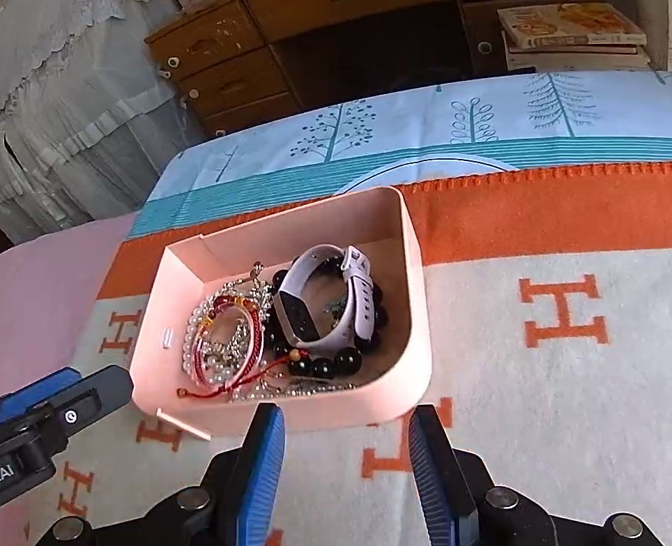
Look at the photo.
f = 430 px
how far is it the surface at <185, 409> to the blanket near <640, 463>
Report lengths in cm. 23.2 centimetres
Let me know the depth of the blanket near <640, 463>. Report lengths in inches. 5.8 inches
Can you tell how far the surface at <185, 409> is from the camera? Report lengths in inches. 8.2 inches
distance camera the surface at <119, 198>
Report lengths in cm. 150.1 centimetres
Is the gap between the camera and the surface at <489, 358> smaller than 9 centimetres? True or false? False
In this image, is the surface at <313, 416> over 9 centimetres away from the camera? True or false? True
